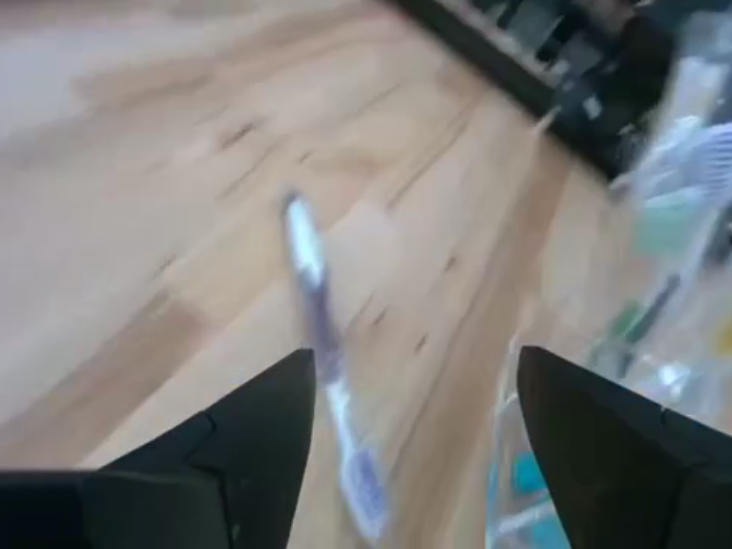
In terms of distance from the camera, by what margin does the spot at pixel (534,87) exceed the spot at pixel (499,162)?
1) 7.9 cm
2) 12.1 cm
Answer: 2
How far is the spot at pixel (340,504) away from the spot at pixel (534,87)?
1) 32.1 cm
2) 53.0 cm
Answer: 2
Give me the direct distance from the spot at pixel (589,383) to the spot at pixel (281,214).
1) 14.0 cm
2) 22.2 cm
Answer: 2
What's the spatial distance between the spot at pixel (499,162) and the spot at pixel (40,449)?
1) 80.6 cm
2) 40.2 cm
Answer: 2
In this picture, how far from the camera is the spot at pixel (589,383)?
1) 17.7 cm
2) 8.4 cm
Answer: 2
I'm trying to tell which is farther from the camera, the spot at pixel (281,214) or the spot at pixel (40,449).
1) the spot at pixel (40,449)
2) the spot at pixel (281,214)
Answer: 2
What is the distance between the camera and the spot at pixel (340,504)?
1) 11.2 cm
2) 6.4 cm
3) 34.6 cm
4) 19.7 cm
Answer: 4
